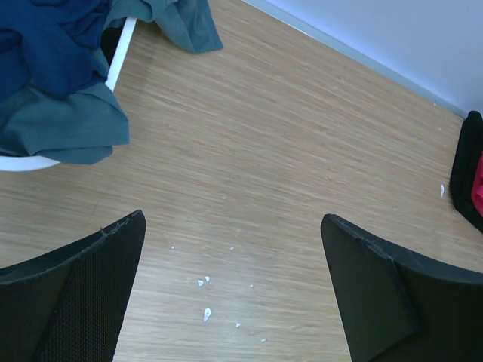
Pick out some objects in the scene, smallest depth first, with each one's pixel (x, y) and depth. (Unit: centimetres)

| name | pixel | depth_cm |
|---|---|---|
| white laundry basket | [11, 164] | 24.6 |
| navy blue cloth | [46, 43] | 26.0 |
| teal cloth | [83, 127] | 26.7 |
| black cloth | [469, 150] | 63.6 |

